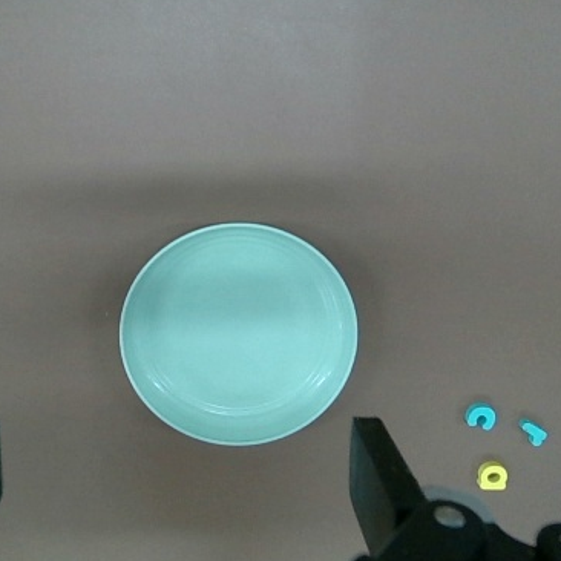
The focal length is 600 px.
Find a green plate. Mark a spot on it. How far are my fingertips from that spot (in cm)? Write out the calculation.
Where the fingertips would meet: pixel (177, 430), depth ≈ 16.4 cm
Green plate: pixel (238, 318), depth ≈ 51.3 cm
Ahead = object depth - fingertip depth = 51.3 - 16.4 = 34.9 cm
Right of the fingertips ≈ 3.1 cm
Down from the fingertips ≈ 3.4 cm
Distance = sqrt(ahead^2 + right^2 + down^2) = sqrt(34.9^2 + 3.1^2 + 3.4^2) = 35.2 cm
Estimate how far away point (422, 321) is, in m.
0.518
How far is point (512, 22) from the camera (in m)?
0.470
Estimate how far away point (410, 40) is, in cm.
47.3
